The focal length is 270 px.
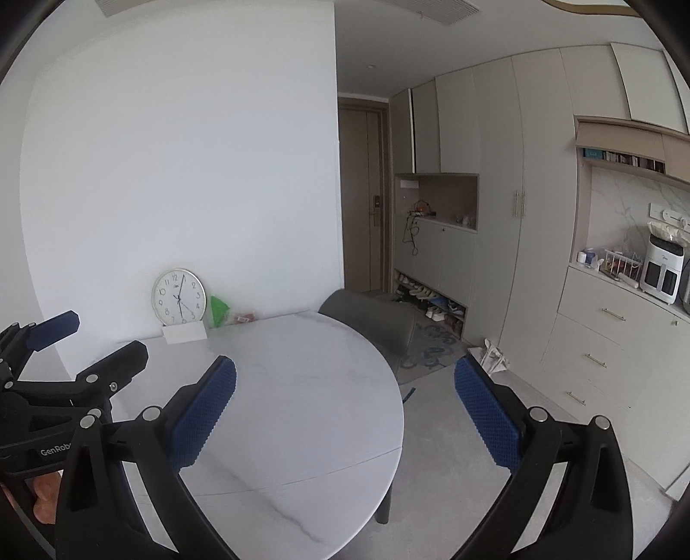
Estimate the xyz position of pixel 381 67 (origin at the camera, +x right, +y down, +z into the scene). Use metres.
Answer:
(0.286, -1.714, 1.565)

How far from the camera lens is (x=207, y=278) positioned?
3.271 feet

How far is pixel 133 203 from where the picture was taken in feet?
2.514

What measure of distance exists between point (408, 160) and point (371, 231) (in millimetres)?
940

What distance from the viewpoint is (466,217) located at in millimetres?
2022

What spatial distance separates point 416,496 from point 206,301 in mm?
1315

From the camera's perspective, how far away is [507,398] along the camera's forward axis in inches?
3.01

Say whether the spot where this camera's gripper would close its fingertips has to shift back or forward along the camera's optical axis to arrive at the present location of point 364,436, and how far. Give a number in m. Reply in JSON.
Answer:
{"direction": "forward", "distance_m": 0.434}

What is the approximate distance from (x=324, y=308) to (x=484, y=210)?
4.437 ft

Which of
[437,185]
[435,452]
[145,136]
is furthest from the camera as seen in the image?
[437,185]

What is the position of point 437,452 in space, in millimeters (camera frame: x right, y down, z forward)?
(499, 903, 1159)

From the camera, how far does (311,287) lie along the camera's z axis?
1.200m

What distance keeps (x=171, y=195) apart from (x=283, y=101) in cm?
58.2

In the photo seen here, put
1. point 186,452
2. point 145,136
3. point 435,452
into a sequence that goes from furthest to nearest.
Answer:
point 435,452
point 145,136
point 186,452

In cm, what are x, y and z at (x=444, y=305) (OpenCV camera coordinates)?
(92.0, 19.3, 233.3)

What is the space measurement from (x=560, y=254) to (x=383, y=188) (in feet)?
6.712

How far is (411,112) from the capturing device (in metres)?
2.065

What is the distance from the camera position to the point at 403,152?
233.8cm

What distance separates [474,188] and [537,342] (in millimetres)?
1315

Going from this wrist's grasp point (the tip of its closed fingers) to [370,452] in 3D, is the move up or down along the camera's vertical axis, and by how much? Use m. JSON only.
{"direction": "down", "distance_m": 0.344}

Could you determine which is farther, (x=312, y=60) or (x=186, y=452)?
(x=312, y=60)

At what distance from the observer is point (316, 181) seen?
3.441ft

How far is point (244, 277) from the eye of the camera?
3.485 feet

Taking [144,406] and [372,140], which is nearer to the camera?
[144,406]

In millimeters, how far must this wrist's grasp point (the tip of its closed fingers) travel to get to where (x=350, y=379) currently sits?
681

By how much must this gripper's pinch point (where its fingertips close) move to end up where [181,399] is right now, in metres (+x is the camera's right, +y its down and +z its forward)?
(-0.059, 0.004, -0.054)
